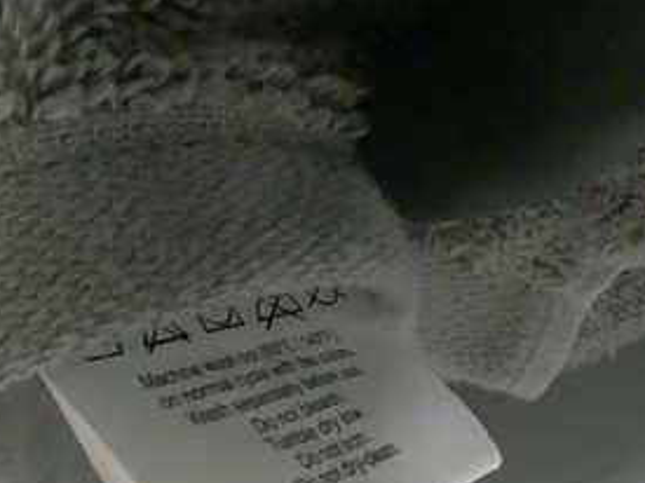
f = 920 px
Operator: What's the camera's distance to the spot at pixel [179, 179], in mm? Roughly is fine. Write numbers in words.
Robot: Ninety-five millimetres.
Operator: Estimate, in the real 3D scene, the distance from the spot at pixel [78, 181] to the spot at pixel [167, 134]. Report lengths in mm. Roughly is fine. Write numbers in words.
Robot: Ten millimetres.
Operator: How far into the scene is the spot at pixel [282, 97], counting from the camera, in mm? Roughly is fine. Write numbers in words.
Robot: Ninety-eight millimetres.
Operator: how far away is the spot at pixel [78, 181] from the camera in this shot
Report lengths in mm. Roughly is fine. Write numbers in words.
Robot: Ninety-four millimetres.
